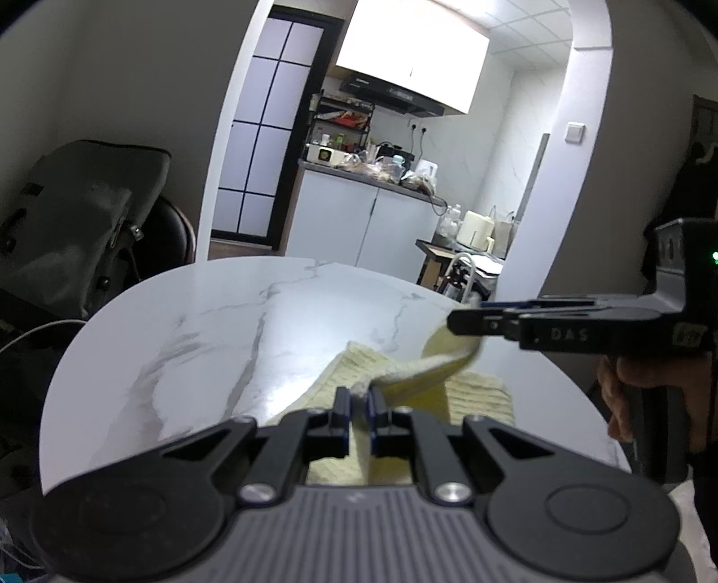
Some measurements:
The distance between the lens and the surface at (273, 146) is 218.7 cm.
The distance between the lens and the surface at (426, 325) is 42.2 cm.
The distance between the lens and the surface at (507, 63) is 206.4 cm.
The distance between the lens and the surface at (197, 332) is 26.7 cm.
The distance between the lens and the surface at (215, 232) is 241.1 cm.
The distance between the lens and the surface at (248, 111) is 200.1 cm.
